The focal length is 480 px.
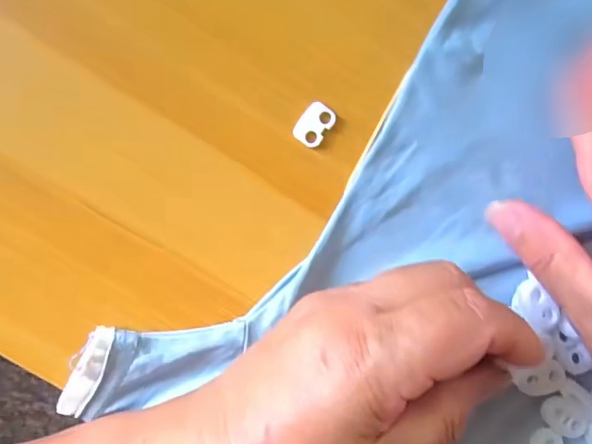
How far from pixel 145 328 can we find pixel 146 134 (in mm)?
82

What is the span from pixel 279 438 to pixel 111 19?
0.172 m

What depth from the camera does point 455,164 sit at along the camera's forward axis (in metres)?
0.203

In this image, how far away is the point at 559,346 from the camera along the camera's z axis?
207mm

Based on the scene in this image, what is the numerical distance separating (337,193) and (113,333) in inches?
4.27

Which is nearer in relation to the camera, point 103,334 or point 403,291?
point 403,291

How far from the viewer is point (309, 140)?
0.659 ft

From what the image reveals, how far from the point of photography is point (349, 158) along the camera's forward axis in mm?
204

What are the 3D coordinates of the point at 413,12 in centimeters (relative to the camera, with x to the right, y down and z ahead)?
(5.1, -9.1, 20.3)

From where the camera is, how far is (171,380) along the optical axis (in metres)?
0.206

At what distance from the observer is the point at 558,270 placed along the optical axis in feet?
0.600

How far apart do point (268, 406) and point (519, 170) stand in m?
0.149

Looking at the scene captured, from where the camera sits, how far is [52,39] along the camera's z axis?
0.638ft

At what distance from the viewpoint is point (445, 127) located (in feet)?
0.662

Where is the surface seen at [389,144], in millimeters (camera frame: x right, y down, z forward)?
(40, -33, 201)

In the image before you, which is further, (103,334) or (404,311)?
(103,334)

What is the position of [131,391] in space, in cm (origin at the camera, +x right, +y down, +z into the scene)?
(-6.8, 7.0, 20.2)

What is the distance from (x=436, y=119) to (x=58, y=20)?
0.161 meters

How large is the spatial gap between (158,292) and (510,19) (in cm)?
19.4

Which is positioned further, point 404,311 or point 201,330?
point 201,330

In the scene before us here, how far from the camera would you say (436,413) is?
6.12 inches
